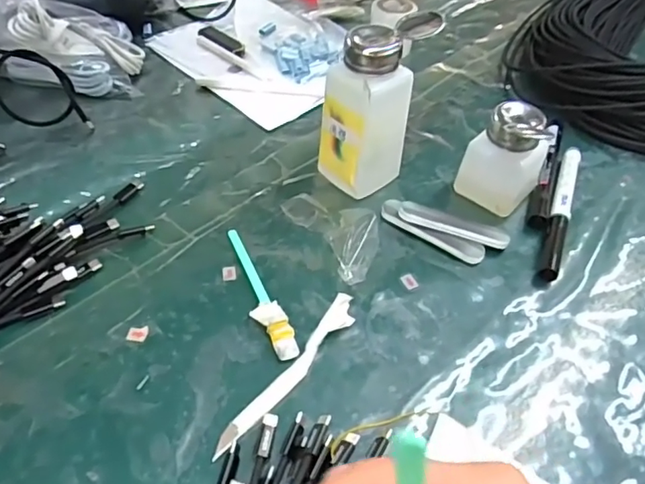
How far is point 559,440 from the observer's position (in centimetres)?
31.5

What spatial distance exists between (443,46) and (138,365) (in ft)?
1.638

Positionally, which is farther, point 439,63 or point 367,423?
point 439,63

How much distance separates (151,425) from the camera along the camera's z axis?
30.9 centimetres

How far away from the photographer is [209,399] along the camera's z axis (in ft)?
1.057

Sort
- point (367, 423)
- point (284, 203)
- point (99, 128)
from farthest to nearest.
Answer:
point (99, 128) > point (284, 203) > point (367, 423)

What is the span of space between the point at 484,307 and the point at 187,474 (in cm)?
22.1

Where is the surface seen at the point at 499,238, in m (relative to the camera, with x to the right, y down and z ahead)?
(0.134, -0.002, 0.408)

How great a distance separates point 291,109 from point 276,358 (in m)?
0.275

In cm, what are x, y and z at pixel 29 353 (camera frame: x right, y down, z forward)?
(-18.5, 7.1, 33.9)

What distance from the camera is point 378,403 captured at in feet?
1.065

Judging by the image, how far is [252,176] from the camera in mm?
459

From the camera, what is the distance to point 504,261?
40.8 cm

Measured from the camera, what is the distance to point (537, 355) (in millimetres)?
349

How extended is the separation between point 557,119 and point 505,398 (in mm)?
313

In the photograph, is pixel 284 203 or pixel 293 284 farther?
pixel 284 203

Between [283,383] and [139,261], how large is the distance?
14.6 cm

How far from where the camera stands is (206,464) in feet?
0.978

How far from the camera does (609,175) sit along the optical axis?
0.483 meters

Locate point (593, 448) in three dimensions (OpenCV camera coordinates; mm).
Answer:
(157, 120, 311)

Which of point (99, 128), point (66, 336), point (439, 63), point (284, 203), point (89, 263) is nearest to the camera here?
point (66, 336)

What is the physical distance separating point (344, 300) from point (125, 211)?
19.4cm

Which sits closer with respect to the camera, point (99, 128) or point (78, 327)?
point (78, 327)
